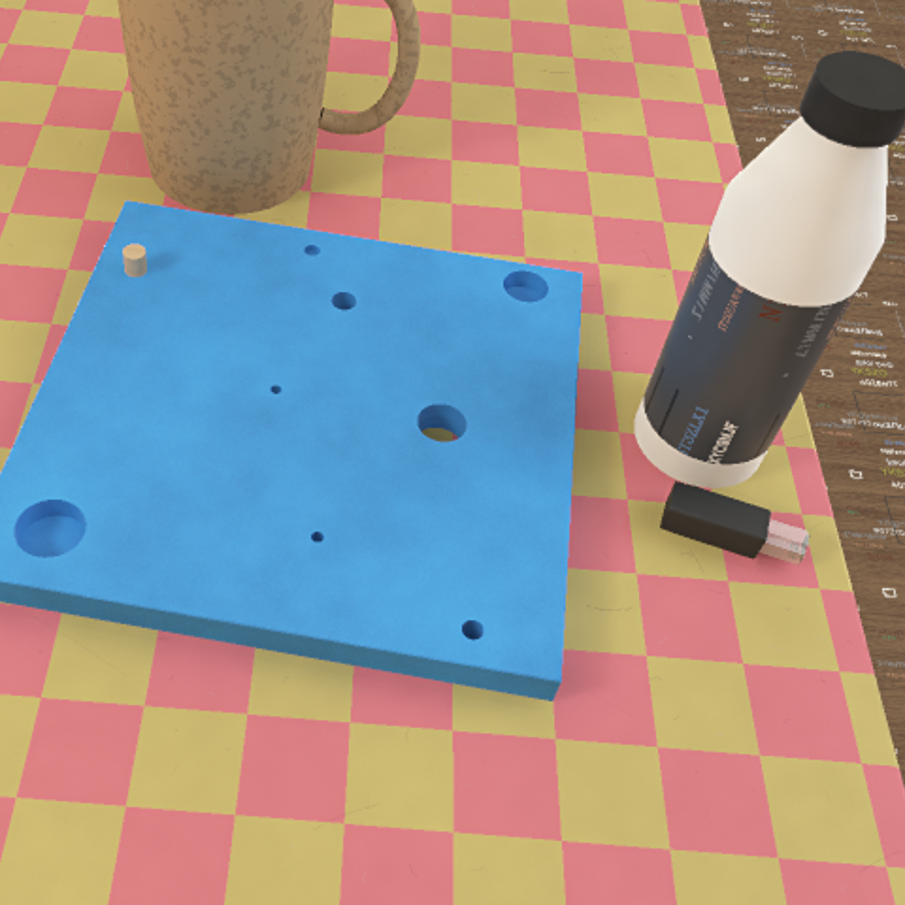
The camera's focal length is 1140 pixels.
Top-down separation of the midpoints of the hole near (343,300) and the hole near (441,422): 75 millimeters
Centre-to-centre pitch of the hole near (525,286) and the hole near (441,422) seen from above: 89 millimeters
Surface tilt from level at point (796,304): 89 deg
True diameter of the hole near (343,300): 11 millimeters
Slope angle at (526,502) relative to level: 0 deg
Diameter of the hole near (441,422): 19 millimeters
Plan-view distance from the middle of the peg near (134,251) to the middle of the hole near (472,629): 214 millimeters
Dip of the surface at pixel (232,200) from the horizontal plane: 82 deg
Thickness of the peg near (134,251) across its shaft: 9 millimeters
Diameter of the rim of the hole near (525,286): 20 millimeters
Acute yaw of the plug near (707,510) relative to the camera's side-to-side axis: 17 deg
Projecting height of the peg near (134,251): 10 millimeters
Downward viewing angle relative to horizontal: 50 deg
